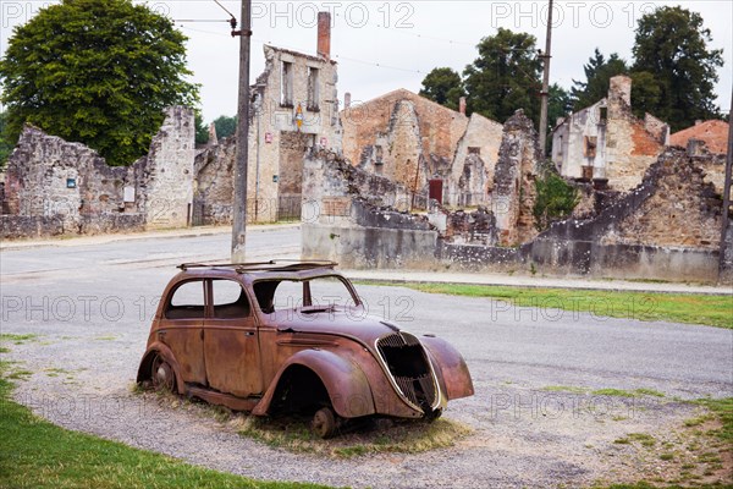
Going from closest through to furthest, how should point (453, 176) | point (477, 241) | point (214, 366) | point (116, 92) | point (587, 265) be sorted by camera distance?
point (214, 366)
point (587, 265)
point (477, 241)
point (116, 92)
point (453, 176)

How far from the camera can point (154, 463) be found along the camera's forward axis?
764 cm

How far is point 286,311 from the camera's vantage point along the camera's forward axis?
9406mm

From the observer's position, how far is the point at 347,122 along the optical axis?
2837 inches

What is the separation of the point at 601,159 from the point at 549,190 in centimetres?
3319

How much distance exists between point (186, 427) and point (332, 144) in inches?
1683

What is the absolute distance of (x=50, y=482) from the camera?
275 inches

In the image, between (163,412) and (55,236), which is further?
(55,236)

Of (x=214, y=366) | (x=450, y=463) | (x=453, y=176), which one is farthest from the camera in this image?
(x=453, y=176)

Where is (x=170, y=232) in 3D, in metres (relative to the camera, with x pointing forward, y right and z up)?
(36.53, -7.87, 0.47)

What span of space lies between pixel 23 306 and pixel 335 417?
10.8m

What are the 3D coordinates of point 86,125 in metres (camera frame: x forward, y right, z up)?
(48.53, -14.95, 6.35)

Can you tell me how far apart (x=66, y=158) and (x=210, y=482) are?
32.4 m

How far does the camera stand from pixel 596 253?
2347cm

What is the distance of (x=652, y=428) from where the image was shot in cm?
957

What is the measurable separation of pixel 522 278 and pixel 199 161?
79.7 feet

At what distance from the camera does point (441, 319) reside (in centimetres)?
1686

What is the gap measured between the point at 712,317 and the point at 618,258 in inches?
212

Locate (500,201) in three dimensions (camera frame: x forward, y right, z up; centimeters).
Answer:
(2994, 440, 143)

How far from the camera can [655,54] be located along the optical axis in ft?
251

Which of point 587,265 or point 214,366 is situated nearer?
point 214,366

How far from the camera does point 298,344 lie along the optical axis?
884 cm
